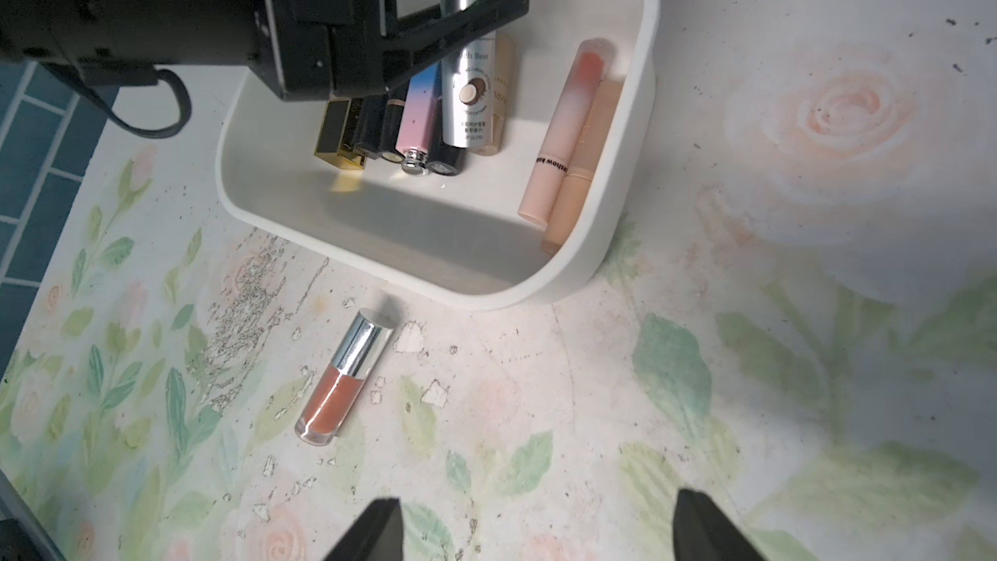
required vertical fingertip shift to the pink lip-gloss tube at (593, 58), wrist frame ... up by 6.9 centimetres
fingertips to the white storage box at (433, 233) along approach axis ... 19.0 centimetres
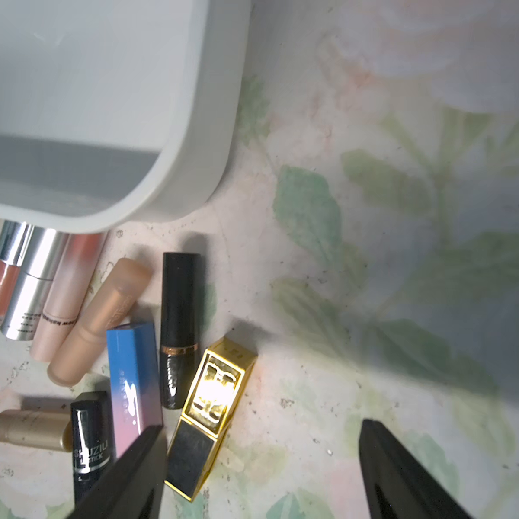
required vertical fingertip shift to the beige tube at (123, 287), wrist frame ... up by 0.5 centimetres
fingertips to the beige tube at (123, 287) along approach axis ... 8.1 centimetres
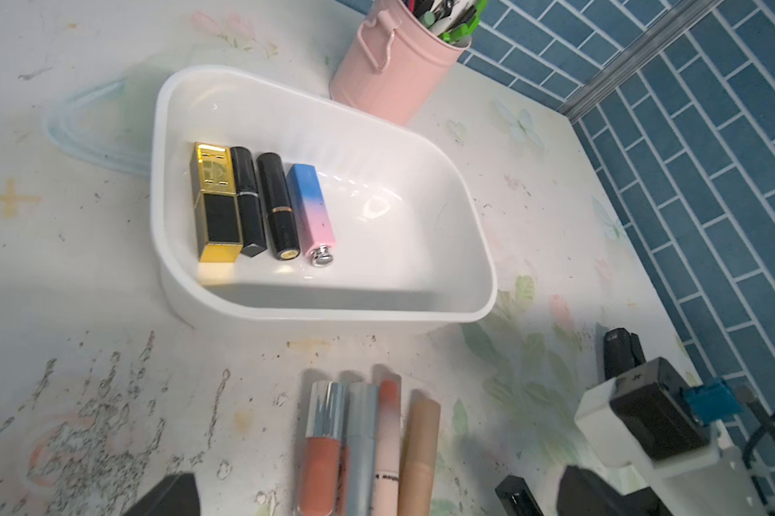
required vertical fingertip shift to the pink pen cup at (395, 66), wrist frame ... up by 7.4 centimetres
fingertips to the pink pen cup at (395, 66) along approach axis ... 32.3 centimetres
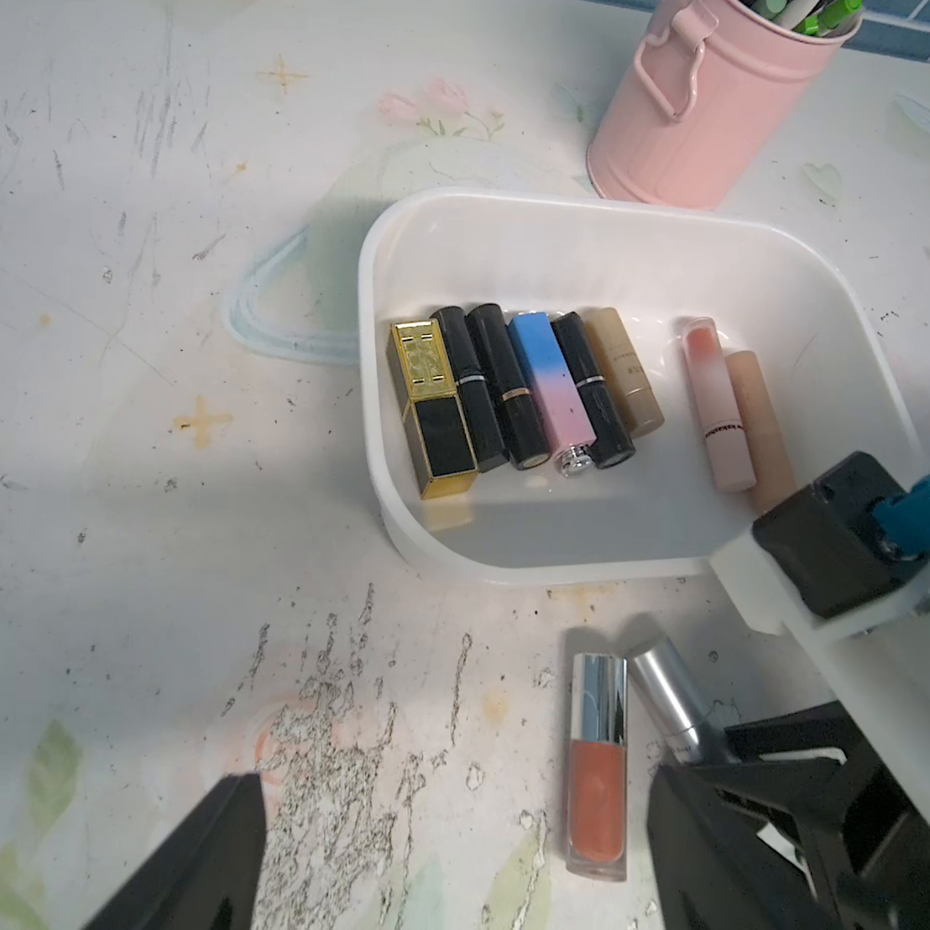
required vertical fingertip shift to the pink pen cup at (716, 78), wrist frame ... up by 12.1 centimetres
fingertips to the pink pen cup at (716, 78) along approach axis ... 26.7 centimetres
